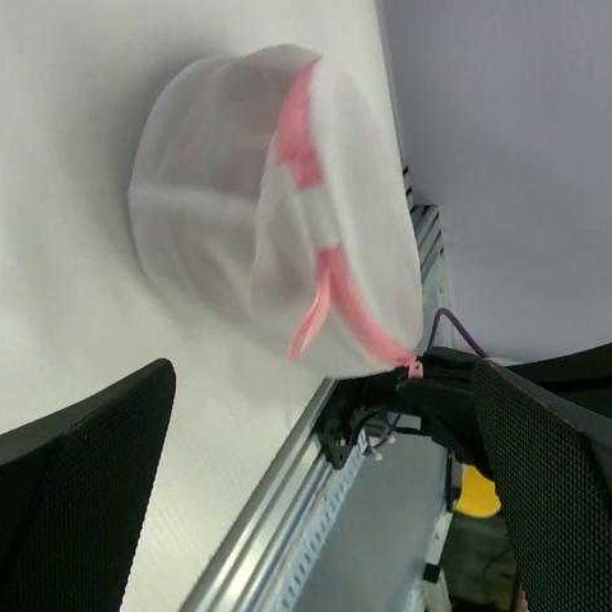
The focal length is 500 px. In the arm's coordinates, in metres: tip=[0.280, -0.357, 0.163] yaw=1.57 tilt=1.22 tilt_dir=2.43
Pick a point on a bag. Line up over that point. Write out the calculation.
Bag: pixel (268, 194)
Where the gripper would land: (31, 336)
Gap right in the image: about 0.041 m
Gap up in the image: about 0.060 m
Image right, in the arm's axes = (cos(yaw), sin(yaw)) = (cos(1.57), sin(1.57)) = (0.001, 1.000)
Image up, in the arm's axes = (-sin(yaw), cos(yaw)) = (-1.000, 0.001)
Move = gap right * image right + gap up * image up = 0.041 * (0.001, 1.000) + 0.060 * (-1.000, 0.001) = (-0.060, 0.041) m
Target = tip + move = (0.280, -0.357) + (-0.060, 0.041) = (0.220, -0.316) m
Distance to move = sqrt((-0.060)^2 + 0.041^2) = 0.073 m
Lined up to begin with (within 0.02 m)? 0.073 >= 0.02, so no
